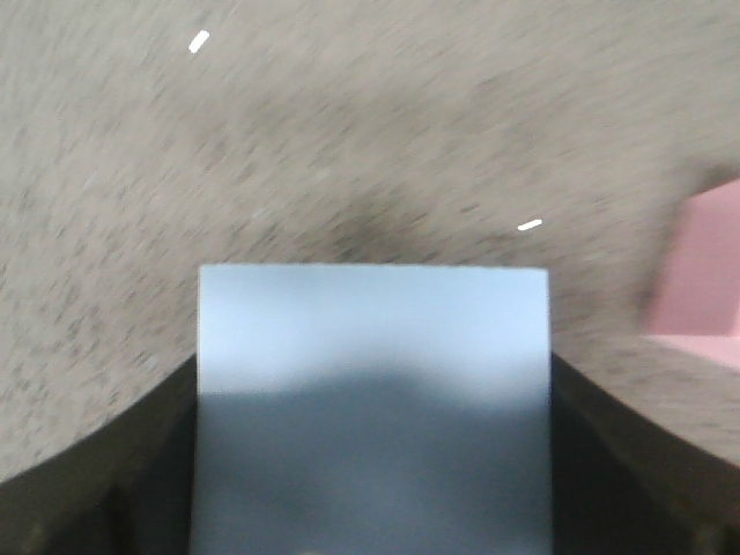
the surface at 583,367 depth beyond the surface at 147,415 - 14.1 cm.
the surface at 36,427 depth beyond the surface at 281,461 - 12.9 cm.
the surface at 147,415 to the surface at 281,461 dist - 2.3 cm.
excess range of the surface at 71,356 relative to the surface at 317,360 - 13.0 cm.
